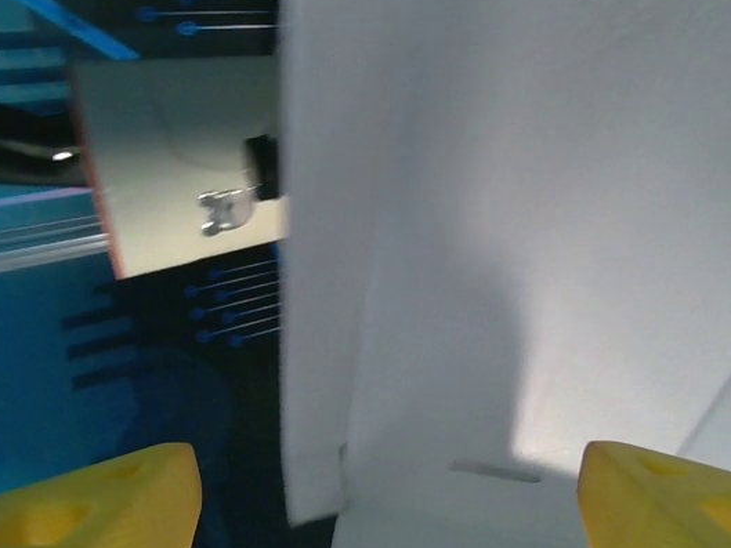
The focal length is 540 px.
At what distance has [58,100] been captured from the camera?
0.59 metres

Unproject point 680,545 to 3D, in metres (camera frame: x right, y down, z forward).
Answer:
(0.037, 0.032, 0.063)

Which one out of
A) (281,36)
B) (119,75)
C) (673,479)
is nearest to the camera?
(673,479)

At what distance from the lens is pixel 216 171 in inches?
14.87

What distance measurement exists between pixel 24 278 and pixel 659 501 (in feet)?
2.78

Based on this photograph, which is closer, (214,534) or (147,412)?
(214,534)

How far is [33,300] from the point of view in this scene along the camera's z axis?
0.74 m

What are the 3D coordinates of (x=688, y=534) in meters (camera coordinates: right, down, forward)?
(0.038, 0.030, 0.061)

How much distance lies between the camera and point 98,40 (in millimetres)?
553

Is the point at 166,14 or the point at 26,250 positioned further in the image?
the point at 26,250

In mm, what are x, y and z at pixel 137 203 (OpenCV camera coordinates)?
(-154, -48, 368)

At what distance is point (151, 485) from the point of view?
7.8 cm

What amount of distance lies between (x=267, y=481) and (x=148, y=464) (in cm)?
66.5

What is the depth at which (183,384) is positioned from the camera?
2.390 feet

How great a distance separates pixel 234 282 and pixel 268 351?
0.394 ft

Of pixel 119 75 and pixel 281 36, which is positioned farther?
pixel 281 36

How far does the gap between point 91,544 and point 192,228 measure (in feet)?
1.19

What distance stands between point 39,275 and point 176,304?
187 mm

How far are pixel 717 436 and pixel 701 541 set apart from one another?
17.9 cm

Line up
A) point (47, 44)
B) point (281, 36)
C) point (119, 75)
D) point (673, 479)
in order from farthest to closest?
point (281, 36)
point (47, 44)
point (119, 75)
point (673, 479)

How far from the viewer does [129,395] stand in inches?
27.80

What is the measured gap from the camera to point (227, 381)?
74.4 centimetres

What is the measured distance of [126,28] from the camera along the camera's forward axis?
0.55m
